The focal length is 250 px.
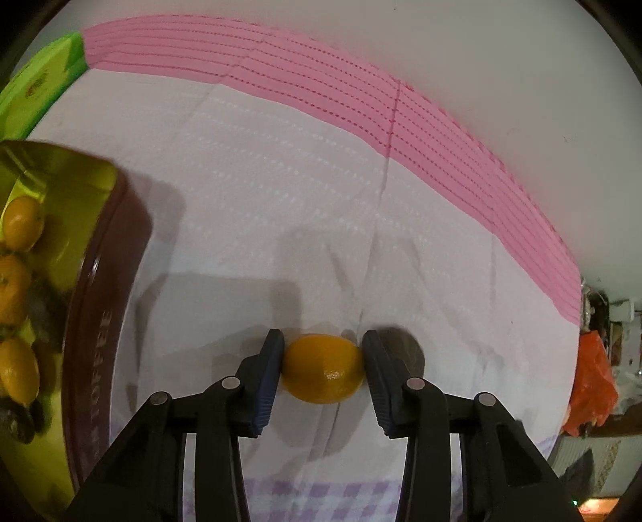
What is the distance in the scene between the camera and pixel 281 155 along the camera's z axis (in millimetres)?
151

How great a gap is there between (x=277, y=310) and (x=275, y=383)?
0.152 feet

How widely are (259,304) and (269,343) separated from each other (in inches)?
1.27

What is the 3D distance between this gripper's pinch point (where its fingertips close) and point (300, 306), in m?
0.020

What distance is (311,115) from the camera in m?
0.166

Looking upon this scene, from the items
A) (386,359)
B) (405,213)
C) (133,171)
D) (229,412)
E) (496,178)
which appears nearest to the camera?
(229,412)

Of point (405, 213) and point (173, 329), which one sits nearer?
point (173, 329)

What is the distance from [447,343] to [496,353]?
76mm

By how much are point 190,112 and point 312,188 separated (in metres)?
0.110

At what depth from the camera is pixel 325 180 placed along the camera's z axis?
0.519 ft

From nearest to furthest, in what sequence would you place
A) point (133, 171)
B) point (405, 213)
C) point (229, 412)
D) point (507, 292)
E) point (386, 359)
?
point (229, 412) → point (386, 359) → point (133, 171) → point (405, 213) → point (507, 292)

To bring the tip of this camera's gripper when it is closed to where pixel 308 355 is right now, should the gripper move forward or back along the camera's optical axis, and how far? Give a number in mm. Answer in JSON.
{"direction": "back", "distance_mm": 31}

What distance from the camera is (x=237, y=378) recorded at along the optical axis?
0.262 feet

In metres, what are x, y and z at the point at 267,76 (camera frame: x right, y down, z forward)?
(-0.047, -0.170, 0.161)

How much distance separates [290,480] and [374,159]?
23.4cm

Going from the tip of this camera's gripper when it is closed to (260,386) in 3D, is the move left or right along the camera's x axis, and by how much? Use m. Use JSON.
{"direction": "left", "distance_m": 0.021}

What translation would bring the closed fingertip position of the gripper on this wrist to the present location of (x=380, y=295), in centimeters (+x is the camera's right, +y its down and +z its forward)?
(3.8, -1.9, 2.4)

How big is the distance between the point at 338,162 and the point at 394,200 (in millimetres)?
51

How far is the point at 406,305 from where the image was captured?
6.28 inches

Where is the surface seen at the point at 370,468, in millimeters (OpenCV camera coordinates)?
(33, 133, 126)

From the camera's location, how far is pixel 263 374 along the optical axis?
8.1 cm

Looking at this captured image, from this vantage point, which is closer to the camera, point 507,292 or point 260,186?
point 260,186

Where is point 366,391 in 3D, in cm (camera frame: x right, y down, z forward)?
(2.8, 7.4, 13.8)

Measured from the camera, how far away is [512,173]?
25.2 cm

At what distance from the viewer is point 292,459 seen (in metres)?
0.114

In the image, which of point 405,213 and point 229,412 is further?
point 405,213

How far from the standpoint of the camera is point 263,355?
0.094 m
